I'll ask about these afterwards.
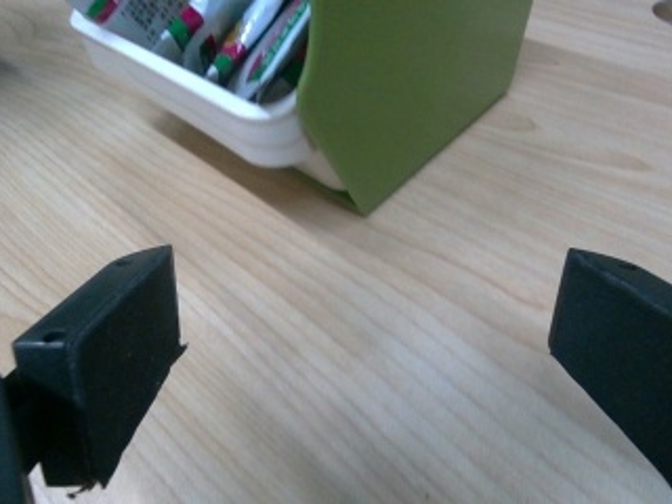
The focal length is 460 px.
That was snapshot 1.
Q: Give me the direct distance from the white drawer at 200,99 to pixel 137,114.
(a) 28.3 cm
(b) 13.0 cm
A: (b)
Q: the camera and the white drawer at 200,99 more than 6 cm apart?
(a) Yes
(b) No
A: (a)
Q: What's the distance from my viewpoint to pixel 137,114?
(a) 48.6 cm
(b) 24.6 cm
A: (b)
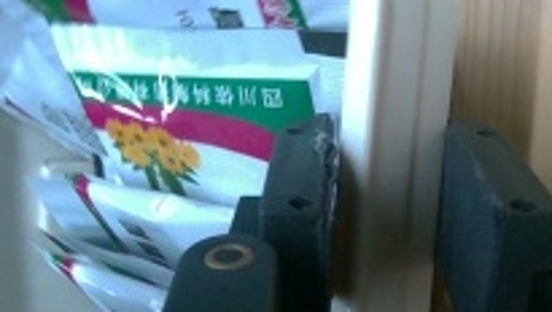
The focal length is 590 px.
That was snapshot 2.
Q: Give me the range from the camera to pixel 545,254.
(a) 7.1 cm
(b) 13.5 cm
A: (a)
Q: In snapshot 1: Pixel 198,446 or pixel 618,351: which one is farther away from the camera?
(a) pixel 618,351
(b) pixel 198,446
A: (b)
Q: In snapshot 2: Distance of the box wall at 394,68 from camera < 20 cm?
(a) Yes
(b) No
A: (a)
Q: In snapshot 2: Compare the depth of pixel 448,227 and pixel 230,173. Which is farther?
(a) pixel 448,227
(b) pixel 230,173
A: (b)
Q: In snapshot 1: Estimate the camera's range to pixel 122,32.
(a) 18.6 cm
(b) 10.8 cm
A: (a)
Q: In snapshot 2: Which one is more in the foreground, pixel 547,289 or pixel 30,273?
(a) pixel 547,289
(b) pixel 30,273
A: (a)
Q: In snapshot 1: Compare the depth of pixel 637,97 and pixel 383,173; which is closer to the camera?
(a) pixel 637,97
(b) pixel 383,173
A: (b)
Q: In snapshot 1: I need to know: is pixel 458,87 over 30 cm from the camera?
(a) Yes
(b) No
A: (b)
